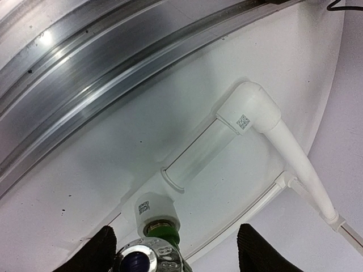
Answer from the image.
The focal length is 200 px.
**Estimate the straight-line distance from the gripper tips to the green faucet near <165, 229>. Give it in cm.**
5.5

**How much more forward travel do the fingers need to be level with the white tee fitting near <154, 210> (cm)?**
5.0

**Need to know: does aligning with the white tee fitting near <154, 210> require a leftward move of the jaws?**
Yes.

